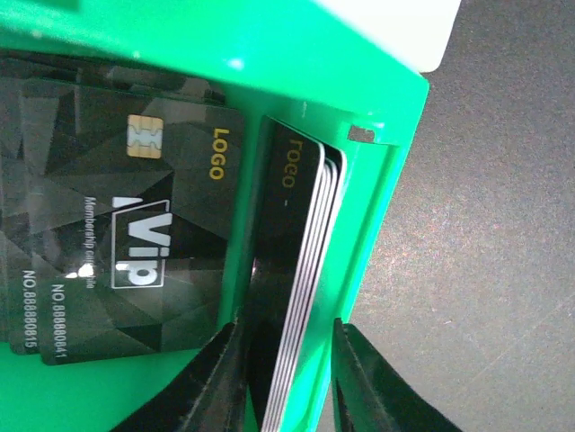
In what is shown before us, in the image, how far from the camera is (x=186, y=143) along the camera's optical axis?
90 mm

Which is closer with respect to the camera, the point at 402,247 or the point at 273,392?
the point at 273,392

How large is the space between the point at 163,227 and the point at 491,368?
15.4 cm

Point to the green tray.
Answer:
(296, 54)

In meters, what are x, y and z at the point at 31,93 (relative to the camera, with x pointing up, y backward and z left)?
(0.028, -0.077, 0.057)

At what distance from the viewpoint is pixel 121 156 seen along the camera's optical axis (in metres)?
0.086

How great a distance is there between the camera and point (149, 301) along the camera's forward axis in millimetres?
102

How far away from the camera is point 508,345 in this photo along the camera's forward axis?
0.499 ft

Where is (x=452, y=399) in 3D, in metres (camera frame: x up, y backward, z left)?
(-0.084, -0.162, -0.076)

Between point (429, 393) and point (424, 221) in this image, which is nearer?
point (424, 221)

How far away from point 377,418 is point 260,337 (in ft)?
0.131

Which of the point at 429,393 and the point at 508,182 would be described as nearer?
the point at 508,182

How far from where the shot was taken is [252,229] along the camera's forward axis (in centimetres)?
9.4

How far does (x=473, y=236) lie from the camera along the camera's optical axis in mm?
131

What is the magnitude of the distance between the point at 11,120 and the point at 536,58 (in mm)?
146

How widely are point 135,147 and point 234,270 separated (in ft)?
0.140

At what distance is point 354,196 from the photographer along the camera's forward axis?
0.080 m

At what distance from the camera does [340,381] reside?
0.260 ft
